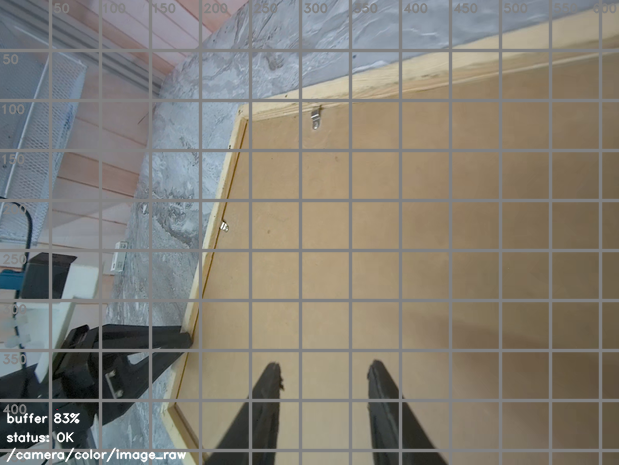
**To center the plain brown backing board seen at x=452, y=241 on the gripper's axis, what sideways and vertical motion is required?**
Right: 6.9 cm; up: 2.0 cm

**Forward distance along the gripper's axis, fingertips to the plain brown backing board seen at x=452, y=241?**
5.6 cm

